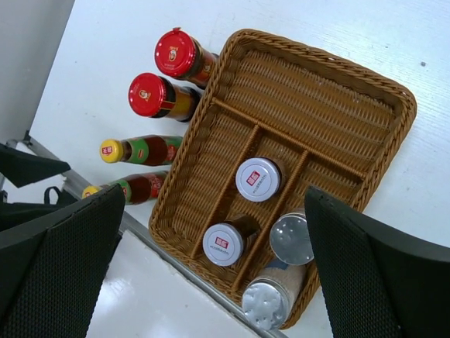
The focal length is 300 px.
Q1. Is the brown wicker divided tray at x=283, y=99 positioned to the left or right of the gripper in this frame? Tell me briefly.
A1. Confirmed: right.

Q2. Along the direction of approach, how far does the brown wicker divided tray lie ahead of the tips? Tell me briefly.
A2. Around 30.9 centimetres forward.

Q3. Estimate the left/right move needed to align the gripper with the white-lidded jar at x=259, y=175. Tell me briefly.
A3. I'd say 5.1 centimetres to the right.

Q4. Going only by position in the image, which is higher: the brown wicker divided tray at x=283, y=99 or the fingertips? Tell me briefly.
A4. The brown wicker divided tray at x=283, y=99 is higher in the image.

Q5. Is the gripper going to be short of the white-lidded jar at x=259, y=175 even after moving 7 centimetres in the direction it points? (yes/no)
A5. Yes

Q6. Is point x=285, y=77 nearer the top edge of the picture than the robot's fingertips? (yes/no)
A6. Yes.

